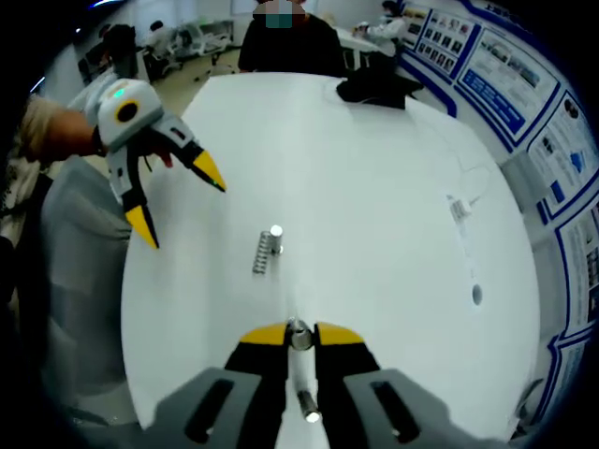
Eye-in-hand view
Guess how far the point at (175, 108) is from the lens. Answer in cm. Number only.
155.2
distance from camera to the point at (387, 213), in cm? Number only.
28.8
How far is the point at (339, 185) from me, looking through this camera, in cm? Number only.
29.8
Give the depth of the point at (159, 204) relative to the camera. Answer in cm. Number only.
24.5
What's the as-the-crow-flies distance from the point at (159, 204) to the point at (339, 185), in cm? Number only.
28.5
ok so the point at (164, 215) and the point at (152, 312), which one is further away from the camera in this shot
point at (164, 215)
